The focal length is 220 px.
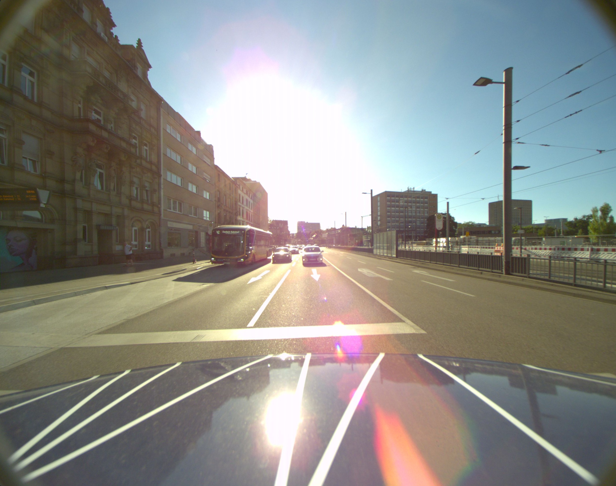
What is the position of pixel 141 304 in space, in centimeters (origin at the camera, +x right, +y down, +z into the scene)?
(-512, 179, 660)

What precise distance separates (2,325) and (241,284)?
6213 mm

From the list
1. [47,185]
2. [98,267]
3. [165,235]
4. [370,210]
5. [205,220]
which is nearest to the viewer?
[47,185]

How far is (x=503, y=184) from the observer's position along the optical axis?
9299 mm

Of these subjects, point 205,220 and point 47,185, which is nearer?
point 47,185

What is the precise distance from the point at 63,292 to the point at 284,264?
42.0 feet

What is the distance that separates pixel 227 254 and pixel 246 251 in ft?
4.23

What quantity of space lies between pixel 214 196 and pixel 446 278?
35.8 metres

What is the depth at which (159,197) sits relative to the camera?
23165mm

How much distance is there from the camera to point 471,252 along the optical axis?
2797cm

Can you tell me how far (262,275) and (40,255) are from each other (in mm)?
13873

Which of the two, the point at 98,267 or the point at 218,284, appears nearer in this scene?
the point at 218,284

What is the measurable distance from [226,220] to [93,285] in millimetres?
34829

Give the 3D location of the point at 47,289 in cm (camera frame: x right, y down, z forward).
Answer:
(-1049, 177, 866)

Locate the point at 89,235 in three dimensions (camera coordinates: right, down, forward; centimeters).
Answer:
(-1579, -72, 1551)

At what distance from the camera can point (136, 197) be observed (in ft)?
68.1

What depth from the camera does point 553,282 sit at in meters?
8.52

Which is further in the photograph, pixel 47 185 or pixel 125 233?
pixel 125 233

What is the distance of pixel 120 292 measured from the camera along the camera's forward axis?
8.04m

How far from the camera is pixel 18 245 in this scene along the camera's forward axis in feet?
40.9

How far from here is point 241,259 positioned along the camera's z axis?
15722 mm

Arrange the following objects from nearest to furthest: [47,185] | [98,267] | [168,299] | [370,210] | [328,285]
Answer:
[168,299] < [328,285] < [47,185] < [98,267] < [370,210]

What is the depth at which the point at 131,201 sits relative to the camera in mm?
19333
